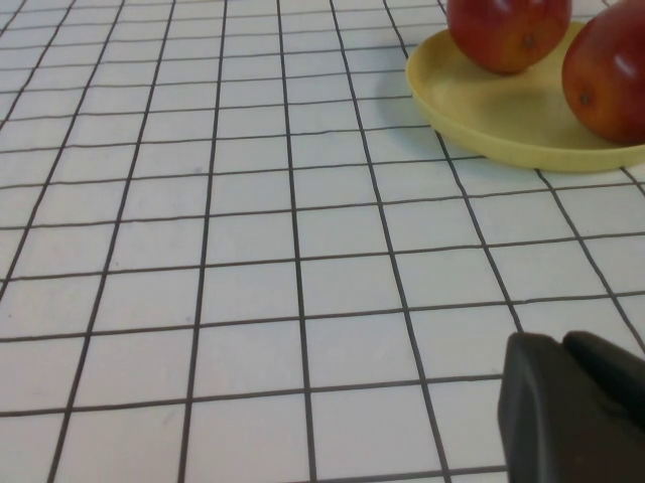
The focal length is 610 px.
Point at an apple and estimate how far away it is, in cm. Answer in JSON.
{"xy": [505, 35], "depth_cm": 40.6}
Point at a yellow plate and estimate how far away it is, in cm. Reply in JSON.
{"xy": [516, 120], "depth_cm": 40.5}
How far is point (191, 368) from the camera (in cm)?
26.9
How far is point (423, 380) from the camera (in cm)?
26.1
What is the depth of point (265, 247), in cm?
32.6
